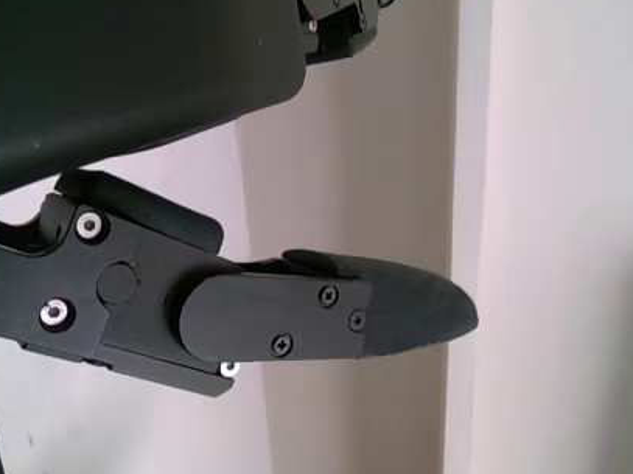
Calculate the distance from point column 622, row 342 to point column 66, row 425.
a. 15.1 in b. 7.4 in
a. 15.1 in

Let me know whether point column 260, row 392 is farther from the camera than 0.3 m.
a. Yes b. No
a. Yes

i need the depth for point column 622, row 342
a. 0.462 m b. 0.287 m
a. 0.462 m

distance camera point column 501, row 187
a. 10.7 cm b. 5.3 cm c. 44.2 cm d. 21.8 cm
c. 44.2 cm

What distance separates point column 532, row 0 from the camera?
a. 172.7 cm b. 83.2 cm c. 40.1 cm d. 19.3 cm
c. 40.1 cm

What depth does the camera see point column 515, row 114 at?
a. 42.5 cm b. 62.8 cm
a. 42.5 cm

